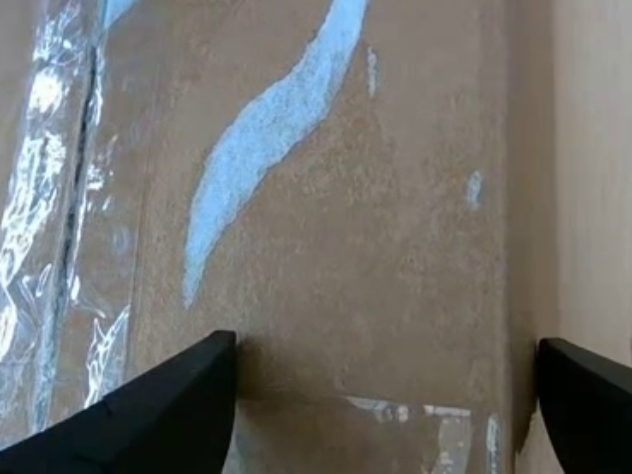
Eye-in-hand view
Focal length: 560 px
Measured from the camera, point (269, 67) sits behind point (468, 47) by 0.020m.
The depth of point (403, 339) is 0.091m.
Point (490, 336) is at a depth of 0.085m.
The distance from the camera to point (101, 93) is 0.140m.
